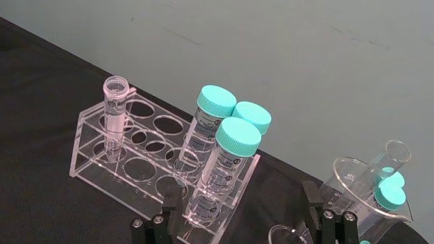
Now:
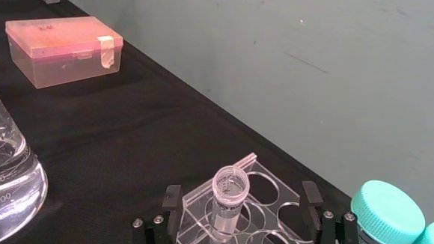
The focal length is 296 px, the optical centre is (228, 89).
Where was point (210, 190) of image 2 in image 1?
[102, 108]
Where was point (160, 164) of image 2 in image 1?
[51, 113]
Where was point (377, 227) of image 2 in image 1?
[210, 105]
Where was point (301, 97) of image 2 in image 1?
[178, 67]
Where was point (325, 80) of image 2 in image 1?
[197, 50]
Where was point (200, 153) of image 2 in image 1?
[88, 103]
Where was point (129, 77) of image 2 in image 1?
[2, 45]
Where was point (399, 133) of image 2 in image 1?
[255, 89]
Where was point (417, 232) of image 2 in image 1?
[231, 104]
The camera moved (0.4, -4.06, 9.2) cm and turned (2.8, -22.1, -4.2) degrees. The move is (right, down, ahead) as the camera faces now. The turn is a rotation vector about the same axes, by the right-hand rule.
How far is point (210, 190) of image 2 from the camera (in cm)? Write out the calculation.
Match in image 1: (102, 108)
Lens distortion: small
Corrected for the turn = (102, 108) rotated by (-2.8, 22.1, 4.2) degrees = (221, 116)
Parallax in y = 116 - 190 = -74 px
Pixels from centre = 116 - 89 = 27 px
Depth = (focal length * move down - pixels from centre * move ahead) / parallax = (296 * (-4.06) - 27 * 9.2) / (-74) = (-1201.76 - 248.4) / (-74) = -1450.16 / (-74) = 19.6 cm
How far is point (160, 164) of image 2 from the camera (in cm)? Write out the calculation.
Match in image 1: (51, 113)
Lens distortion: small
Corrected for the turn = (51, 113) rotated by (-2.8, 22.1, 4.2) degrees = (180, 116)
Parallax in y = 116 - 164 = -48 px
Pixels from centre = 116 - 89 = 27 px
Depth = (focal length * move down - pixels from centre * move ahead) / parallax = (296 * (-4.06) - 27 * 9.2) / (-48) = (-1201.76 - 248.4) / (-48) = -1450.16 / (-48) = 30.2 cm
